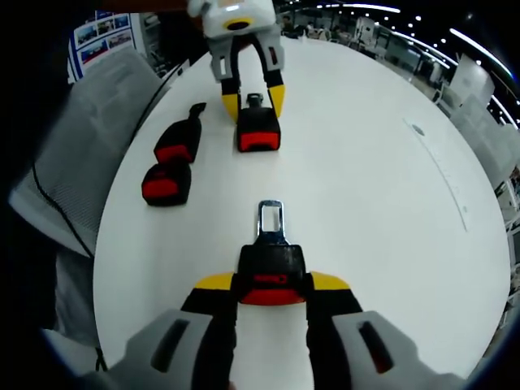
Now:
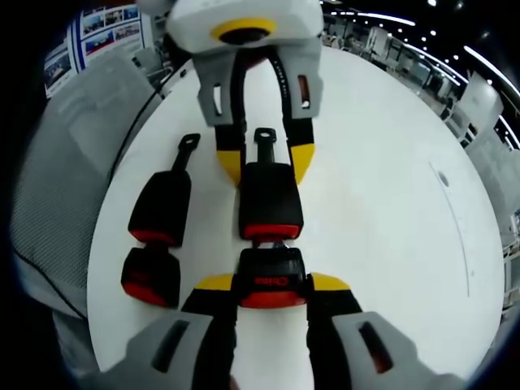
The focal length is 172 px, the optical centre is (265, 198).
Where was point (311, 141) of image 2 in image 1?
[281, 83]
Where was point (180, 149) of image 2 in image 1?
[191, 112]
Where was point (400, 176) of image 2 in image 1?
[371, 121]
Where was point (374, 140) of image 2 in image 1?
[347, 99]
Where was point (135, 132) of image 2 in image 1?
[149, 111]
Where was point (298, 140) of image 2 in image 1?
[273, 84]
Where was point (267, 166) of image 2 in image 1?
[256, 108]
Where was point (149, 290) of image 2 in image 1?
[166, 180]
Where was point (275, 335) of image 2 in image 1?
[269, 220]
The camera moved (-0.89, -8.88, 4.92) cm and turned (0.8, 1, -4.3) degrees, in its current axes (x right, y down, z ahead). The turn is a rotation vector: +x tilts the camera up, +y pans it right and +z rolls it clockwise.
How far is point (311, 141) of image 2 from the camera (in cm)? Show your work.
Match in image 1: (281, 83)
Lens distortion: too large to triangulate
Estimated depth ≈ 12.8 cm
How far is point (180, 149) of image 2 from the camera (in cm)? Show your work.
Match in image 1: (191, 112)
Lens distortion: too large to triangulate
Estimated depth ≈ 19.5 cm
